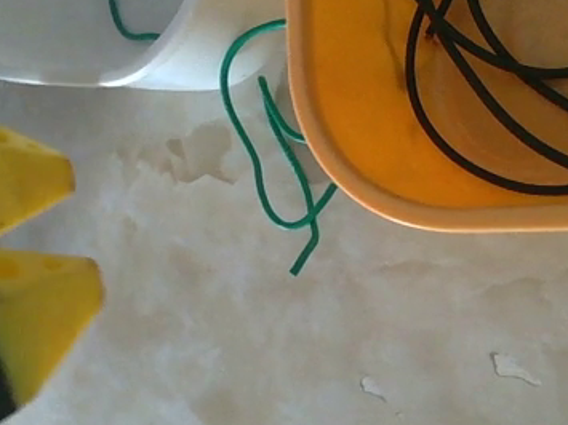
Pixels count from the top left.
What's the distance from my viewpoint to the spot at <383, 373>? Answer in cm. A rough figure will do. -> Close to 23 cm.
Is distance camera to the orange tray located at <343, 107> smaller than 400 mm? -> Yes.
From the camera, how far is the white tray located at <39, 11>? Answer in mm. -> Maybe 323 mm.
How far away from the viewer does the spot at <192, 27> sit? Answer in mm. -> The camera is 210 mm from the spot at <192, 27>.
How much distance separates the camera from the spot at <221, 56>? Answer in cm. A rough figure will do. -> It's roughly 24 cm from the lens.
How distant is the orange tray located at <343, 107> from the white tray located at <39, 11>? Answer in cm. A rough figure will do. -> My estimate is 21 cm.
